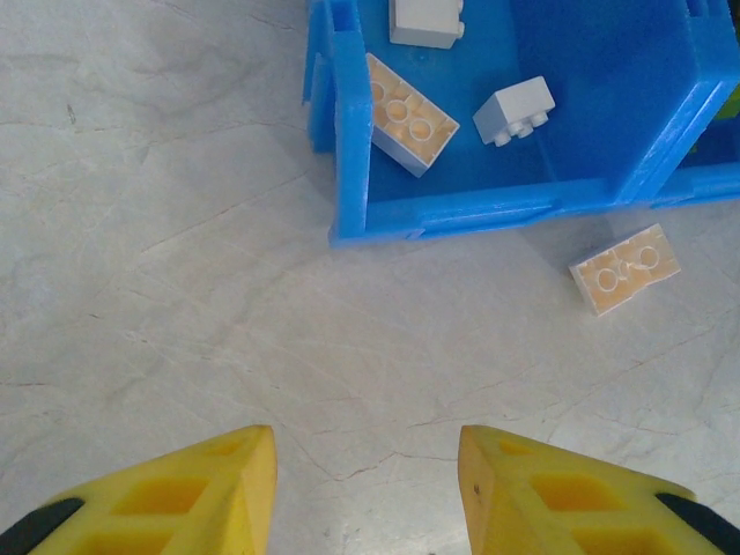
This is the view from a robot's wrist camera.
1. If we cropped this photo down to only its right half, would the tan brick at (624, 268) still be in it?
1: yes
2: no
1
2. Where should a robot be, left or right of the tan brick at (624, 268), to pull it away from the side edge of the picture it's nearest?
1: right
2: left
2
